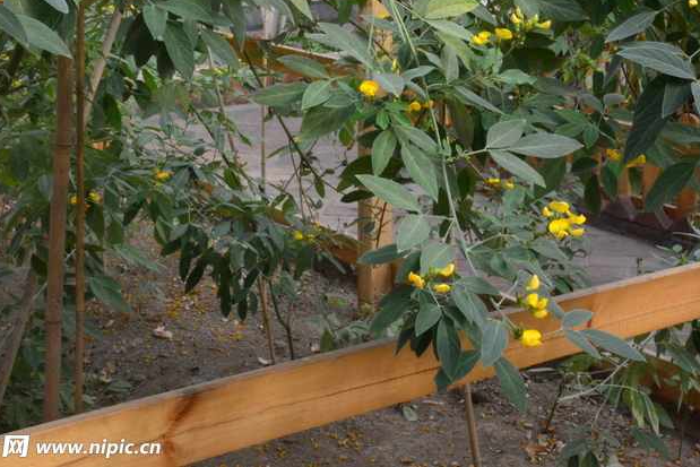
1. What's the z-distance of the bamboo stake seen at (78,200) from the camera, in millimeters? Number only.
2227
